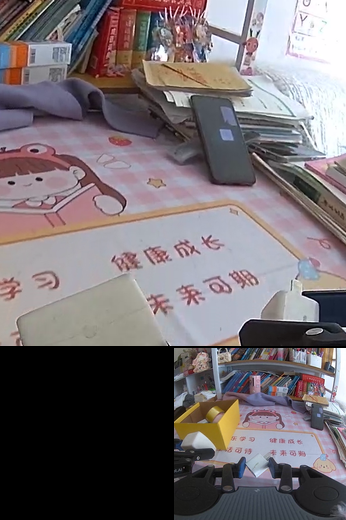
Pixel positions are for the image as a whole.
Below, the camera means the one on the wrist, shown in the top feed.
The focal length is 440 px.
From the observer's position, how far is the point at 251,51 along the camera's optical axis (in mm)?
955

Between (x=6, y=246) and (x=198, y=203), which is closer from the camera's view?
(x=6, y=246)

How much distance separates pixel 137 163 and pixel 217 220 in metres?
0.163

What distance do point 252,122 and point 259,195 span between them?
0.187 meters

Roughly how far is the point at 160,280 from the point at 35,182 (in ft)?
0.724

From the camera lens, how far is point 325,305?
210mm

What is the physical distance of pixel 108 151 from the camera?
0.662 meters

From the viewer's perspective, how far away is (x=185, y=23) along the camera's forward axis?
2.955ft

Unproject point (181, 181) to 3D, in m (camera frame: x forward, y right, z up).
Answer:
(0.623, 0.013, -0.012)

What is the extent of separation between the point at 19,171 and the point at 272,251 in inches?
13.45

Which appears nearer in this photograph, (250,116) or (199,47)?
(250,116)

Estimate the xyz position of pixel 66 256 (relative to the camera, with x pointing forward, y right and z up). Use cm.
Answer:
(41.9, -10.5, -8.3)

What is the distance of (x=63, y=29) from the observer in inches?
31.79

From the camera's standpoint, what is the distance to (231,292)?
42.5 cm

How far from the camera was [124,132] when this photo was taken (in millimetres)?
744

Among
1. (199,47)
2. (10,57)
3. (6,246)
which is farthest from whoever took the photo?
(199,47)

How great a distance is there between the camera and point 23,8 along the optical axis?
747mm

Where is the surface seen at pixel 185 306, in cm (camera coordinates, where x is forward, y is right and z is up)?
(39.4, 1.3, -12.3)

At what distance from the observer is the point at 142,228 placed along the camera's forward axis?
494 mm

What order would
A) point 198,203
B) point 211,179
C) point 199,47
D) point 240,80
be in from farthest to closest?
point 199,47, point 240,80, point 211,179, point 198,203

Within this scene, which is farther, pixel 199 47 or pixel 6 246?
pixel 199 47

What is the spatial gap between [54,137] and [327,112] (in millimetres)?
928

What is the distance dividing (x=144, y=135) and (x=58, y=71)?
0.210 meters
